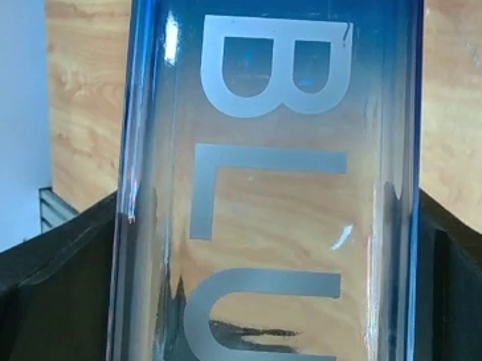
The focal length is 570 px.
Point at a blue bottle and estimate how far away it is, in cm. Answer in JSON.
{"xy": [262, 325], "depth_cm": 10.2}
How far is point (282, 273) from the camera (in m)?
0.104
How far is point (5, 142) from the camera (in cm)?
79.7
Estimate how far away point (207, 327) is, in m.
0.103
